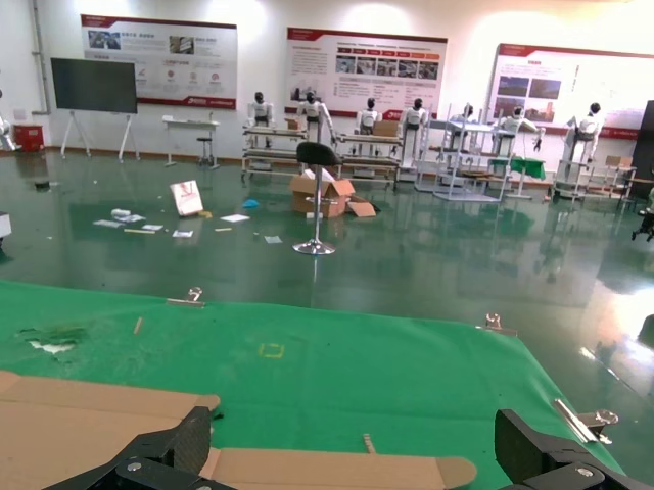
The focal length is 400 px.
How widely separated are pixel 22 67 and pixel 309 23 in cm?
414.2

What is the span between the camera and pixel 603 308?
256.7 centimetres

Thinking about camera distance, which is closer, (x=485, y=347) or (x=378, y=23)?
(x=485, y=347)

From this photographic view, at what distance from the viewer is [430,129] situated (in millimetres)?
5419

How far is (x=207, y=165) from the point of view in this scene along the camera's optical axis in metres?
6.048

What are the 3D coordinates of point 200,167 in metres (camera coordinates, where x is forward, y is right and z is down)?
(5.985, -1.922, -1.195)

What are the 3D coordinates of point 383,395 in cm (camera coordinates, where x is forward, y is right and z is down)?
(54.7, 7.5, 20.3)

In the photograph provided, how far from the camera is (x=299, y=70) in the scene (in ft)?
18.050

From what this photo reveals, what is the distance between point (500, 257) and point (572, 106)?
3222mm

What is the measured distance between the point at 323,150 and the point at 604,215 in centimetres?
422.9

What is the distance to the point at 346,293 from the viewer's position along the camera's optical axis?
8.621ft

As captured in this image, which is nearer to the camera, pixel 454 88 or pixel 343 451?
pixel 343 451

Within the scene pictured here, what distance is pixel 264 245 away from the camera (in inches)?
131.57

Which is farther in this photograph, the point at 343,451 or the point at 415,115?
the point at 415,115

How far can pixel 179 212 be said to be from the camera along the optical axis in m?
4.000

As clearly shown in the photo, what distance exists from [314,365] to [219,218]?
139.93 inches

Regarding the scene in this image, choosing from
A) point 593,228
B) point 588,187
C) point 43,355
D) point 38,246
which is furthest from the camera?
point 588,187

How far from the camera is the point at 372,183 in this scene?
5763 millimetres

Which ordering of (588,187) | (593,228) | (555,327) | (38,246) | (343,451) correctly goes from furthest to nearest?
(588,187)
(593,228)
(38,246)
(555,327)
(343,451)

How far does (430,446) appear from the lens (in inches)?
18.10

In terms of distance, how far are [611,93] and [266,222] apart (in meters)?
4.776

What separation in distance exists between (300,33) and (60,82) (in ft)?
11.831

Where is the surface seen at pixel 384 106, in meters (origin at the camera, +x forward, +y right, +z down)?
(5.561, 0.772, -1.964)
